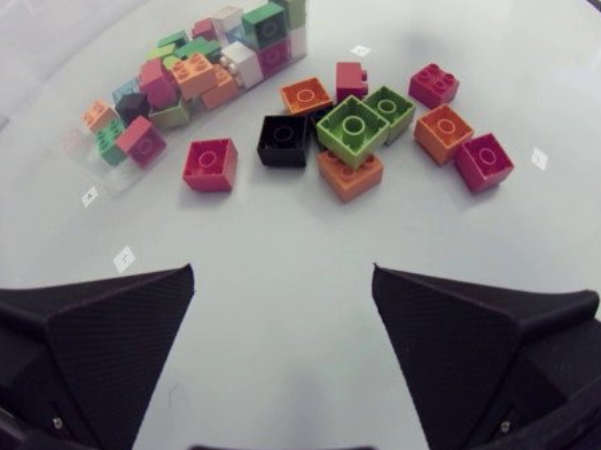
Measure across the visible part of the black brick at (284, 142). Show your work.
True size ≈ 3.8 cm
Edge pixels: (284, 115), (284, 168)
Size in the image = 168 - 115 = 53 px
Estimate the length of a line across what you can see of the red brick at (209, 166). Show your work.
True size ≈ 3.8 cm
Edge pixels: (209, 139), (209, 192)
Size in the image = 192 - 139 = 53 px
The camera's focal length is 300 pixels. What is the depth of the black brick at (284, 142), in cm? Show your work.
Depth = focal length × true size / size in the image = 300 × 3.8 / 53 = 21.5 cm
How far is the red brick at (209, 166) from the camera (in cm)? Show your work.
Depth = focal length × true size / size in the image = 300 × 3.8 / 53 = 21.5 cm
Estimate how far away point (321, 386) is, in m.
0.147
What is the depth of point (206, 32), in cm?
18.9
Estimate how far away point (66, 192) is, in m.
0.254
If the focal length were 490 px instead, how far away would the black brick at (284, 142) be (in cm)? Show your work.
Depth = focal length × true size / size in the image = 490 × 3.8 / 53 = 35.1 cm
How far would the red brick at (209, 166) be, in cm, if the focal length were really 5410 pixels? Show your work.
Depth = focal length × true size / size in the image = 5410 × 3.8 / 53 = 387.9 cm
